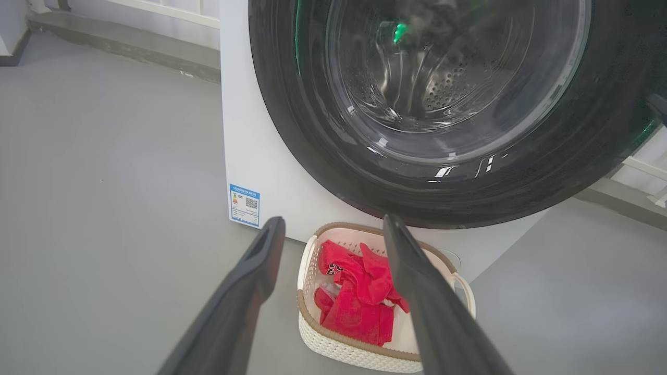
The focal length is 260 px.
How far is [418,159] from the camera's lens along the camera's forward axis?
1.336 feet

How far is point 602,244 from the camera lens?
93.4 centimetres

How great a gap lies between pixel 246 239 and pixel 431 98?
0.494 meters

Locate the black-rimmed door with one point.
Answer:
(312, 130)

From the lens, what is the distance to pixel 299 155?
16.41 inches

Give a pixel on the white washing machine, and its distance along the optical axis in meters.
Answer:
[260, 156], 0.475 meters

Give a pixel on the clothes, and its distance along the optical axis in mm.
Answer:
(354, 301), 435 mm

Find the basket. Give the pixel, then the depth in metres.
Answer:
(343,349), 0.370 metres

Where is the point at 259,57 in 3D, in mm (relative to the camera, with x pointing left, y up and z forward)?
(100, 165, 337)

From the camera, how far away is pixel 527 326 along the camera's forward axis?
57.6 centimetres

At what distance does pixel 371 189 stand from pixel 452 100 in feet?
0.605

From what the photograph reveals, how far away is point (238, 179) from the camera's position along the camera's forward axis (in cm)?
52.2

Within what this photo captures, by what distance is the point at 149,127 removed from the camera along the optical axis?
34.01 inches

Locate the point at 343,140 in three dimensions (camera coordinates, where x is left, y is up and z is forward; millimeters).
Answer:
(-14, 62, 401)

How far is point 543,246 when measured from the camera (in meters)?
0.837

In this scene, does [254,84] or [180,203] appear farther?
[180,203]

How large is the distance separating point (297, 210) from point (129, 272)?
1.139ft

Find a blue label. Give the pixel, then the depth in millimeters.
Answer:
[244, 204], 563 millimeters

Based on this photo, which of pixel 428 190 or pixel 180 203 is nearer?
pixel 428 190

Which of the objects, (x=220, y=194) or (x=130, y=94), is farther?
(x=130, y=94)

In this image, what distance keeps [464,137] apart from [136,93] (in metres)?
1.212

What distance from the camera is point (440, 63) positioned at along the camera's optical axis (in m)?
0.359
